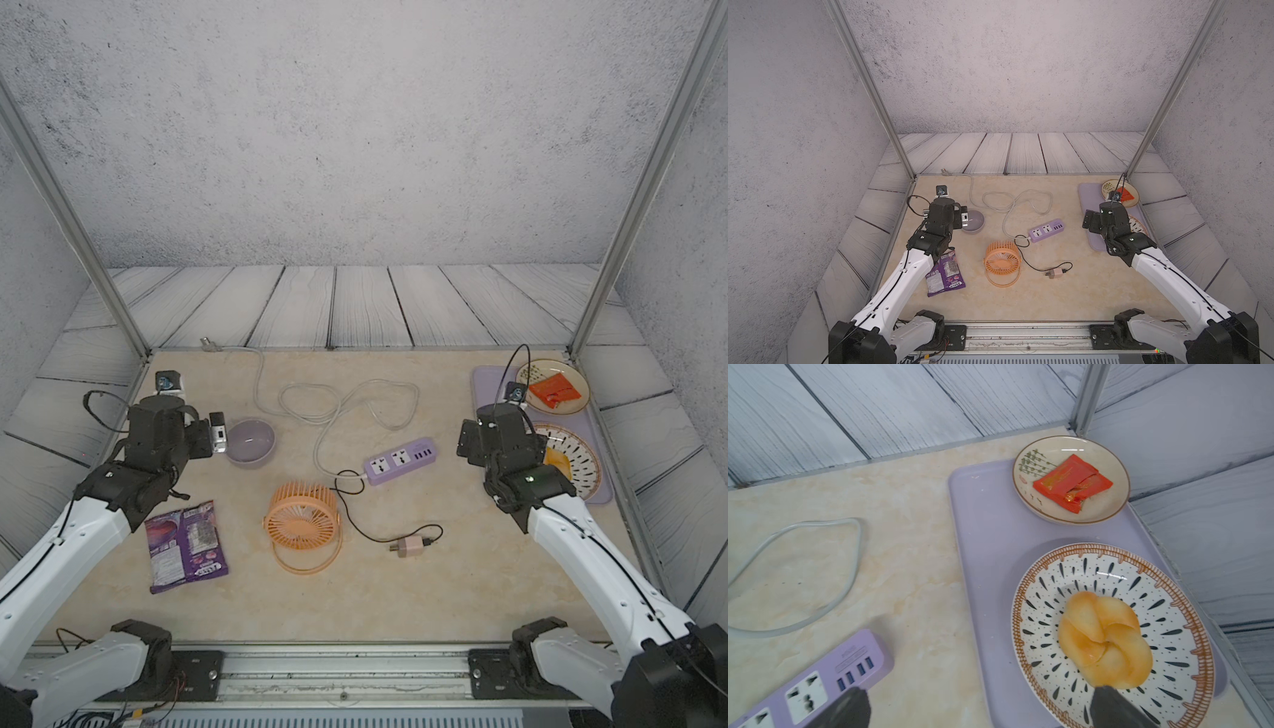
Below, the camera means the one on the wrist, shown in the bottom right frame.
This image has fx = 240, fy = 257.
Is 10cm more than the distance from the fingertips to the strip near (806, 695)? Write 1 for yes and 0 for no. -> 0
